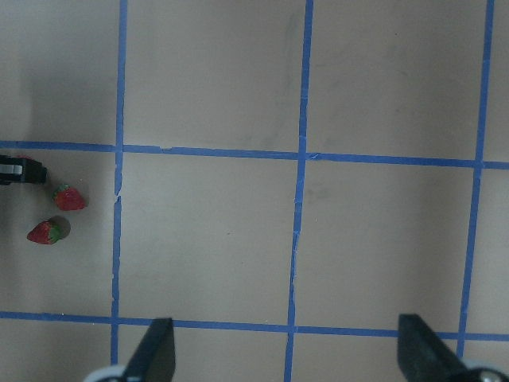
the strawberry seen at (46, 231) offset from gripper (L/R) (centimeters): 28.3 to the left
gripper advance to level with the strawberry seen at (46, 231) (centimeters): 30.7
